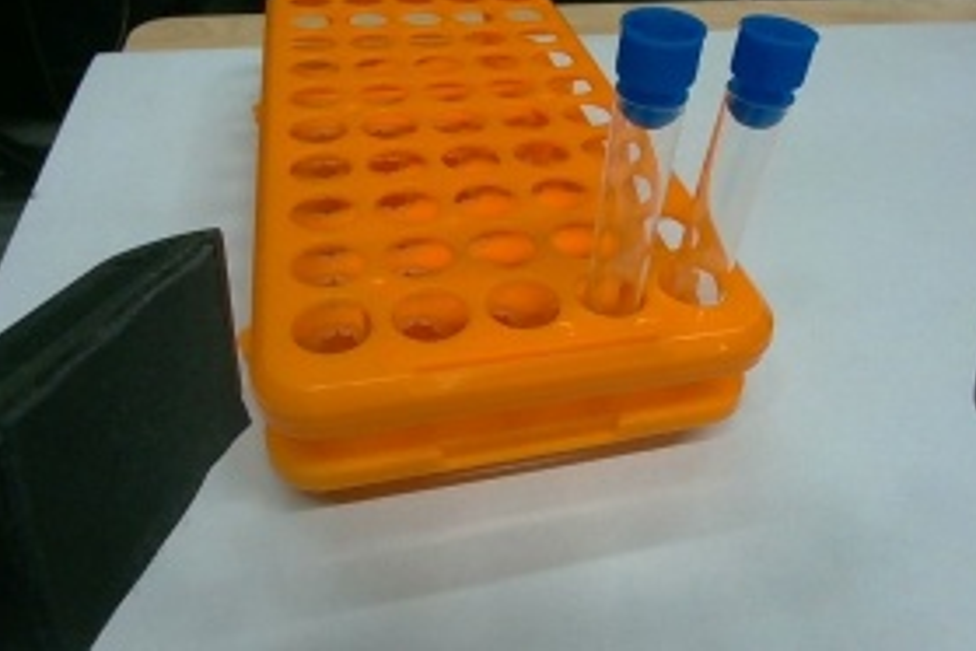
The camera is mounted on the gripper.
> To retreat from the blue cap at (x=767, y=61), should a gripper at the image's centre head right or left in the picture?
left
> If this photo were rotated 360 degrees, which side would the test tube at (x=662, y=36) be on, left or right?
right
